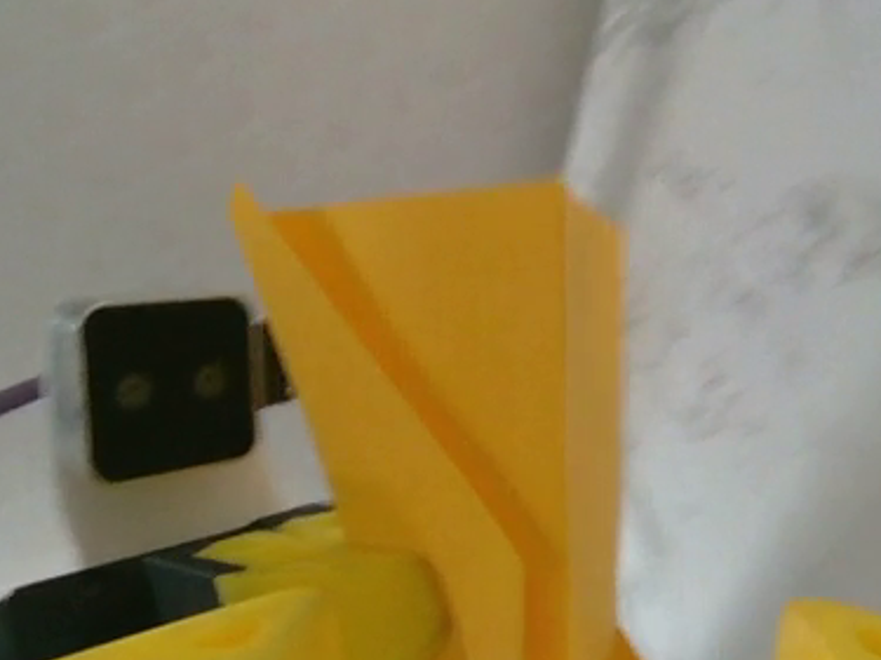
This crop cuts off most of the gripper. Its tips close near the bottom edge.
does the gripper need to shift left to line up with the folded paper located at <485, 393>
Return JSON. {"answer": true}
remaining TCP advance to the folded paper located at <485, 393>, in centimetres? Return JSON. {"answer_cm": 6.2}
